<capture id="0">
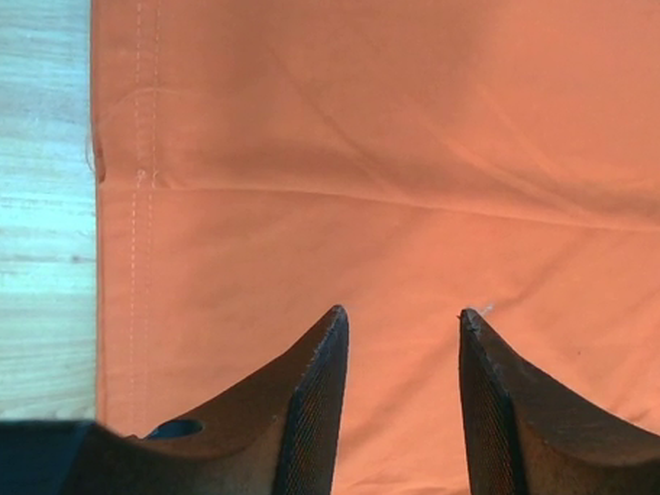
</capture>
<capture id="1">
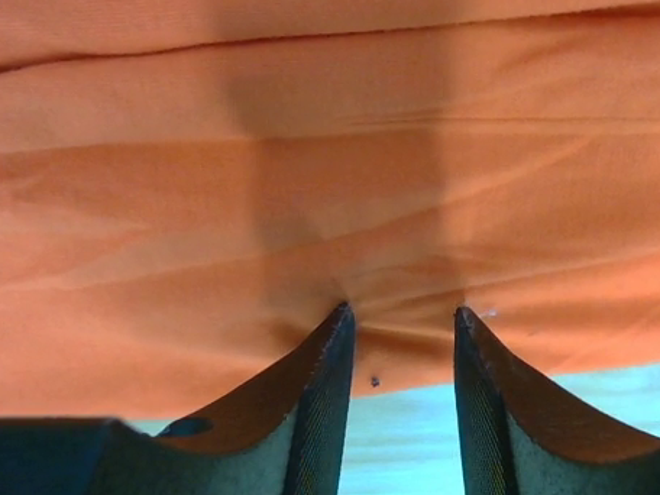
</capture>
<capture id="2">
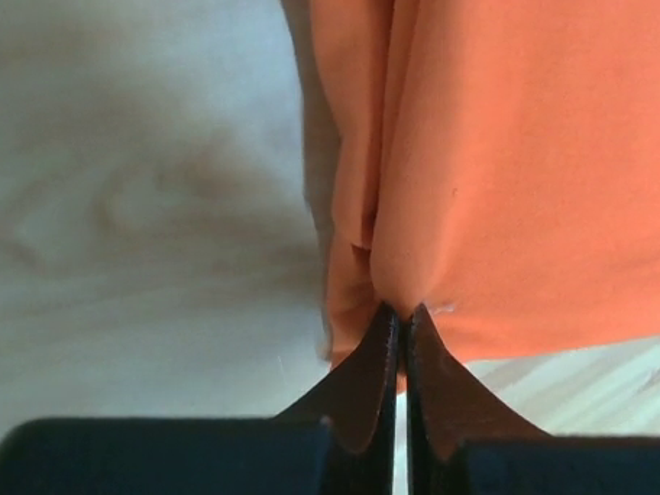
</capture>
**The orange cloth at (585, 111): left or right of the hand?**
right

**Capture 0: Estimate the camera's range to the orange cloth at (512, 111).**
~0.256 metres

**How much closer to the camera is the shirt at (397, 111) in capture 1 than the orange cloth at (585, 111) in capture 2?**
0.032 metres

